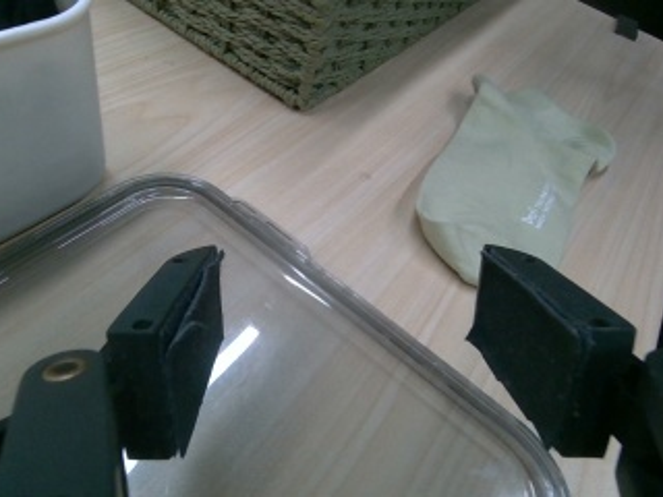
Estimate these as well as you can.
Tell me by how much pixel (67, 212) is farther from the camera than pixel (71, 104). (Unit: centimetres)
=> About 2.7 cm.
Give the depth of pixel (431, 413) relative to the camera. (Unit: centimetres)
=> About 15.9 cm.
Distance of pixel (396, 404) from the lens, in centimetres?
=> About 15.7 cm.
what is distance of pixel (475, 427) to the camera
(Unit: centimetres)
=> About 15.9 cm.
If I'm looking through this camera, how far away is pixel (202, 328), in centimetres?
=> About 8.5 cm.
I'd like the distance from the camera to pixel (75, 96). (Unit: centimetres)
=> About 14.1 cm.
